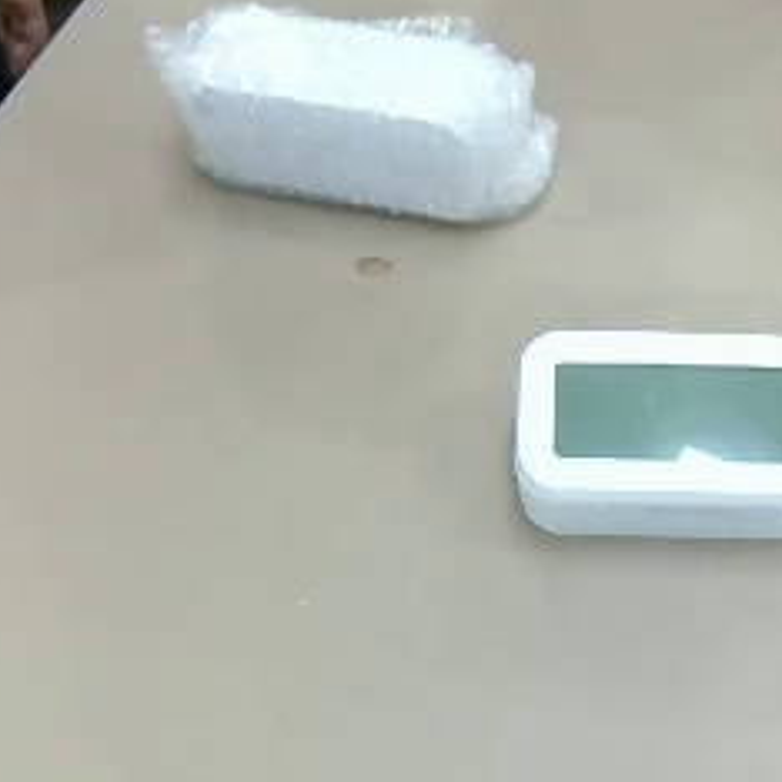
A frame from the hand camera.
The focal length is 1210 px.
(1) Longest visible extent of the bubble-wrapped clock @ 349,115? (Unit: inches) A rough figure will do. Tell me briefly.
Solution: 7 in end to end.
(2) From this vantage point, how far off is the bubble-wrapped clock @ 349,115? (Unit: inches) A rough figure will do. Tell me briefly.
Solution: 19 in or so.
